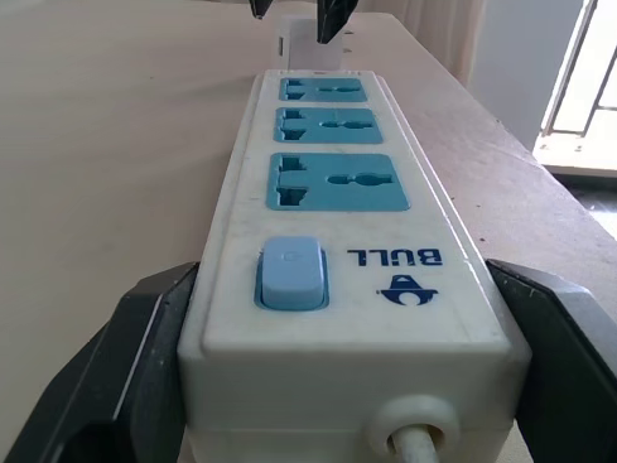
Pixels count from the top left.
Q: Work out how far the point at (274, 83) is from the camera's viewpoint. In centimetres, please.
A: 21.2 centimetres
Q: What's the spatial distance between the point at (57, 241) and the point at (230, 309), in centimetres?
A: 10.5 centimetres
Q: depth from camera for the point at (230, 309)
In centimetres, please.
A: 8.5 centimetres
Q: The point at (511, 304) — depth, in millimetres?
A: 90 millimetres
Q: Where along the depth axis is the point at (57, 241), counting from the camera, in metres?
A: 0.163 metres
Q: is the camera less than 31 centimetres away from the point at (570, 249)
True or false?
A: true
